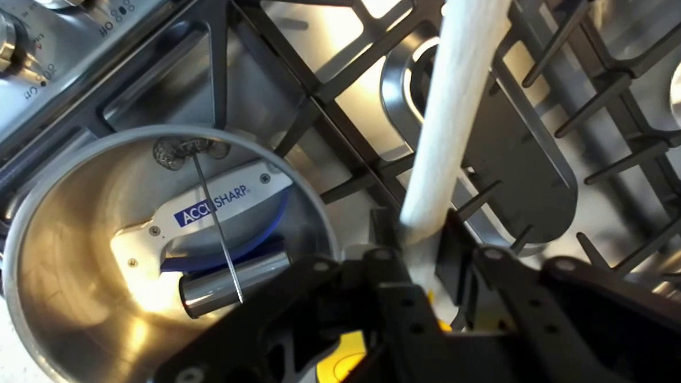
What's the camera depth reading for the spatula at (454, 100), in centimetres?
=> Estimated at 12.7 cm.
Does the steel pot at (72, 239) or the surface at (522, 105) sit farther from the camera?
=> I'd go with the surface at (522, 105).
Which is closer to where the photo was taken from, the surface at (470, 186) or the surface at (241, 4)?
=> It's the surface at (241, 4).
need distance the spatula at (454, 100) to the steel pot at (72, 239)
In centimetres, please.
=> That's roughly 26.5 cm.
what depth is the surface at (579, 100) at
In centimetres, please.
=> 40.0 cm from the camera.
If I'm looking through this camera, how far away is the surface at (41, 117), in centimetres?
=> About 30.1 cm.
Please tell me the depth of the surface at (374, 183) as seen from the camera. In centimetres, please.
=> It's about 35.0 cm away.
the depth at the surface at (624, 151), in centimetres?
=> Roughly 42.4 cm.
